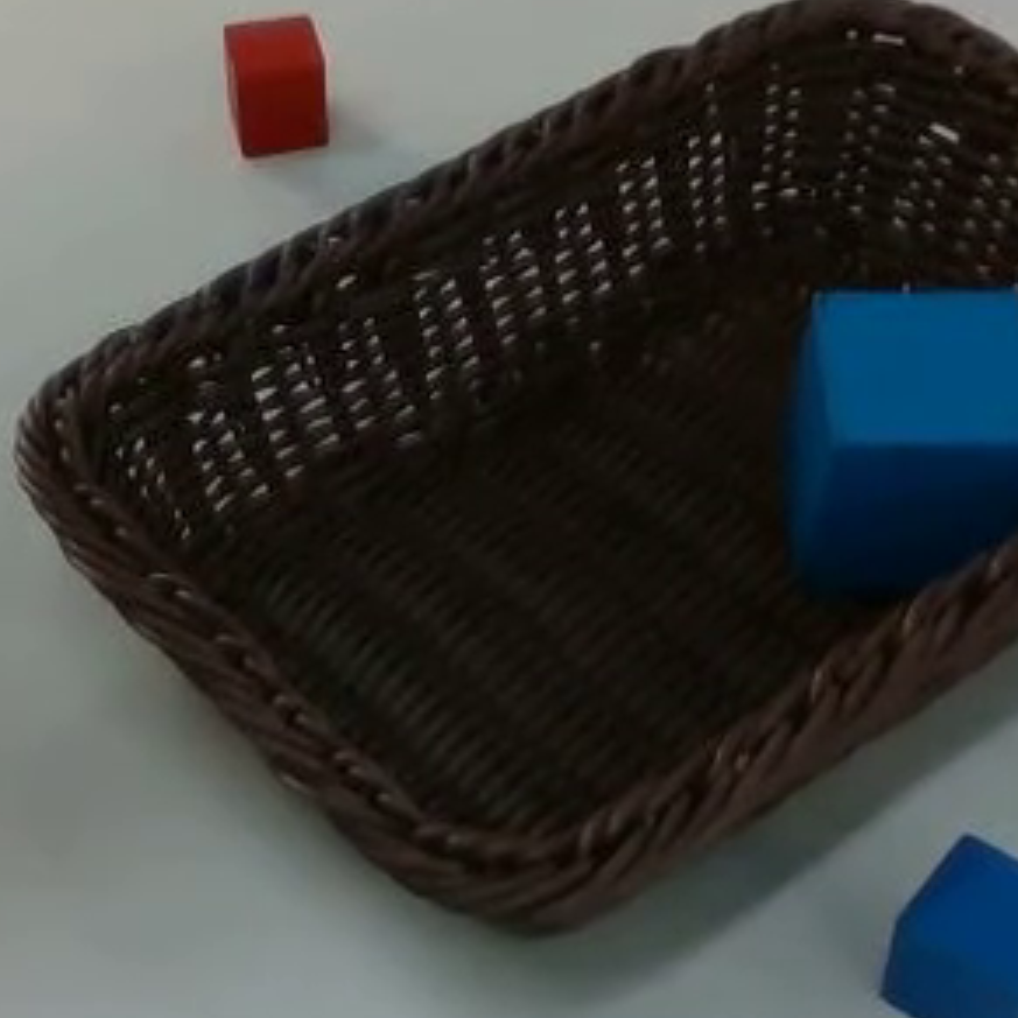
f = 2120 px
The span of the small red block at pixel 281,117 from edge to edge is 0.028 m.
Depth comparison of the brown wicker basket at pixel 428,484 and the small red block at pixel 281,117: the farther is the small red block.
